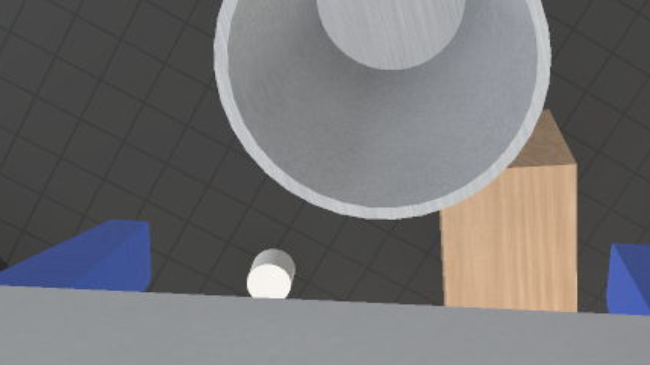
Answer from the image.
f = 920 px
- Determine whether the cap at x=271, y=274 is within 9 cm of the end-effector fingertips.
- no
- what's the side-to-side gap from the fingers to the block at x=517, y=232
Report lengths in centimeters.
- right 3.0 cm
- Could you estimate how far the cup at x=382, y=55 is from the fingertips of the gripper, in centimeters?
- 15.2 cm
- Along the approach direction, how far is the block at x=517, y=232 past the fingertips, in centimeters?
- 10.4 cm
